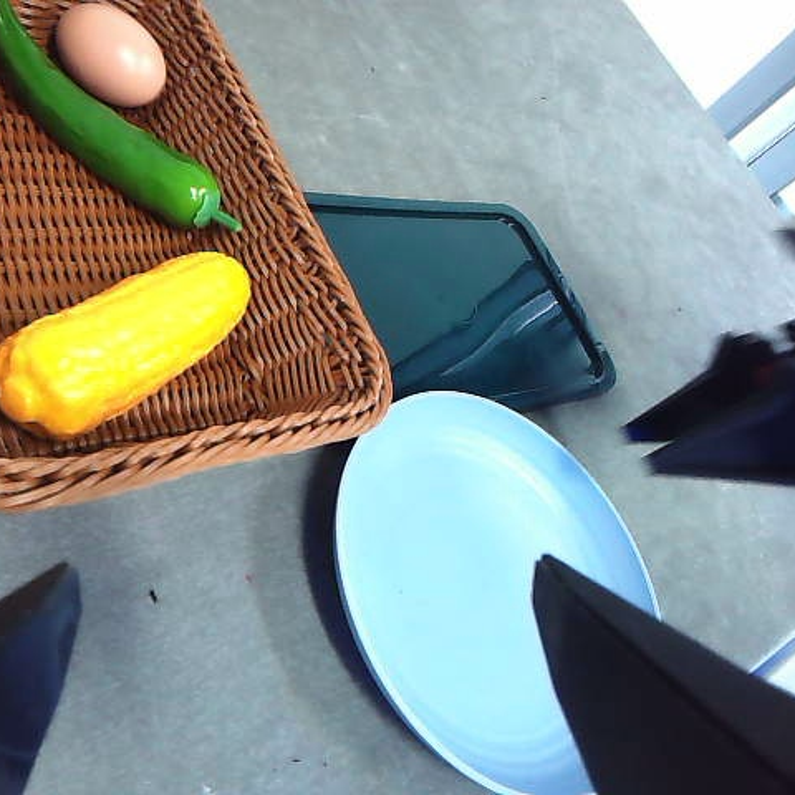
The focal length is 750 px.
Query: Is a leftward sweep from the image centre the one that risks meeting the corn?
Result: yes
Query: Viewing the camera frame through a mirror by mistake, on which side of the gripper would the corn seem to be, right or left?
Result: right
